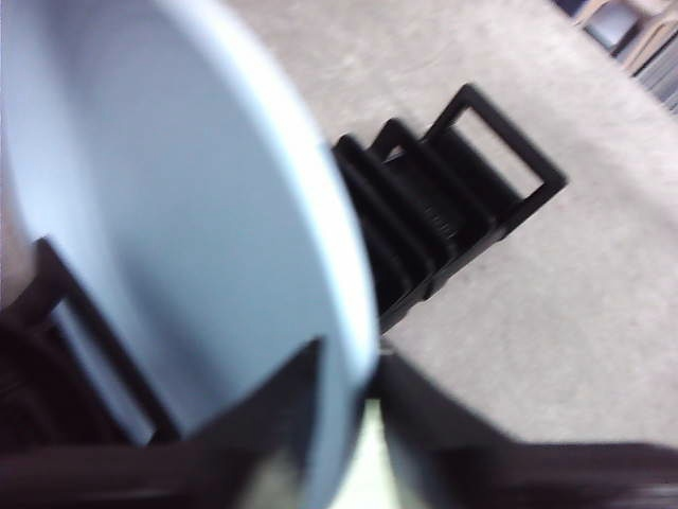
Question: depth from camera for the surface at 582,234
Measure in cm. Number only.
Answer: 49.2

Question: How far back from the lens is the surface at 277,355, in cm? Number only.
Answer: 16.3

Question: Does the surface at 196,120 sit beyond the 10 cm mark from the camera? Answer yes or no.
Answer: Yes.

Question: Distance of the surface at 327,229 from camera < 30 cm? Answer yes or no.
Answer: Yes.

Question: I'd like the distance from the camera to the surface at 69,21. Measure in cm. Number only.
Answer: 17.7

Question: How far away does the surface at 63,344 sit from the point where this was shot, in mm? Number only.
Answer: 236

